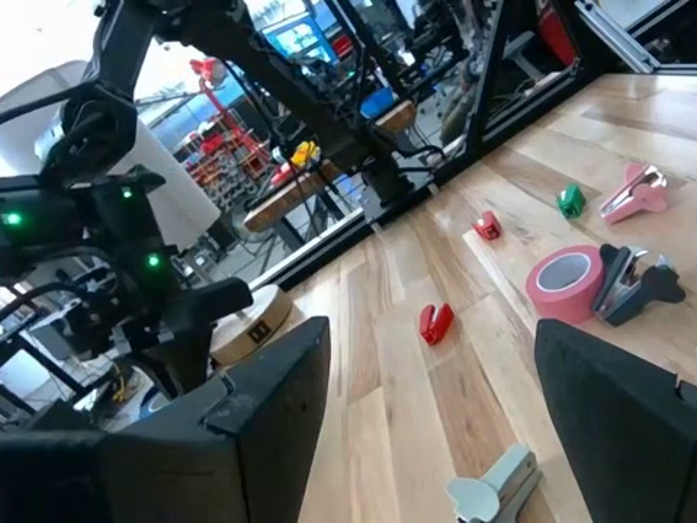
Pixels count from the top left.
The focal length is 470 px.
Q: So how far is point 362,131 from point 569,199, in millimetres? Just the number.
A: 354
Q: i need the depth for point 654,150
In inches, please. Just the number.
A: 17.0
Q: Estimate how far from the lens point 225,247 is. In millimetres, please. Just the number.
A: 5228
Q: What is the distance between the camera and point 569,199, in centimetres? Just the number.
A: 42.7
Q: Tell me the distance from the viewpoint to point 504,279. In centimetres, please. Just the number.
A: 42.4
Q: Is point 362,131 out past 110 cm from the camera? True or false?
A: false
